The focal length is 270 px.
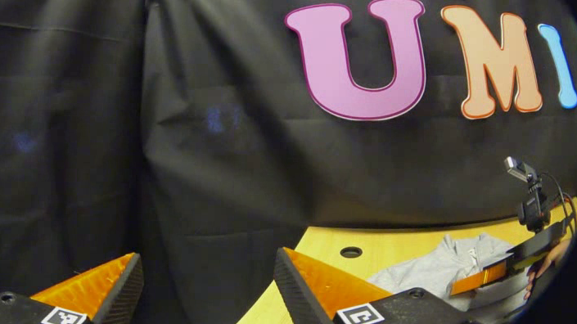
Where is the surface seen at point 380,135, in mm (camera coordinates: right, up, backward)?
(220, 64, -591)

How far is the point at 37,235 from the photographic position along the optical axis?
264 mm

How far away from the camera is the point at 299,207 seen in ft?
2.262

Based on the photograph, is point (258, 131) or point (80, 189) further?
point (258, 131)

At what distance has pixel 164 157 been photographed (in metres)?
0.599

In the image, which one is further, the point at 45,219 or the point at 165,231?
the point at 165,231

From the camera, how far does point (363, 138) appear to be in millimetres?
602

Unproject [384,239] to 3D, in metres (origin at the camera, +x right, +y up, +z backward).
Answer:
(0.259, -0.222, -0.623)

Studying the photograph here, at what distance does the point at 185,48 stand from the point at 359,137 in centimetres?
49.5

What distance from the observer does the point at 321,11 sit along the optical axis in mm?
529

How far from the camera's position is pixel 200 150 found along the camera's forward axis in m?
0.625

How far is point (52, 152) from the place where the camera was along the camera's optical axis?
306mm

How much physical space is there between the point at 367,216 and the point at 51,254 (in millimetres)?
712

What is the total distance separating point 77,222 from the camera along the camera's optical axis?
352 millimetres

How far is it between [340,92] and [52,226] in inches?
25.96

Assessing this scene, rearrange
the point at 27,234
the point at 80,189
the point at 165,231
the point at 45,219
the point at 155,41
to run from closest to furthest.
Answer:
the point at 27,234, the point at 45,219, the point at 80,189, the point at 155,41, the point at 165,231

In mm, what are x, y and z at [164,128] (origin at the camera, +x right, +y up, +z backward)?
(-305, 93, -593)

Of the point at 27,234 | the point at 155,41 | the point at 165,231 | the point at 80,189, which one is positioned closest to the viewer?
the point at 27,234

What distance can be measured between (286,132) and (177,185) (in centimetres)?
31.2

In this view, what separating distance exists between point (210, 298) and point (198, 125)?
1.963 ft

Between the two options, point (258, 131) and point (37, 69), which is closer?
point (37, 69)

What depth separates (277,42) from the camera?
574 millimetres

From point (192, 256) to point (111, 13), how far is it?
75.6 centimetres
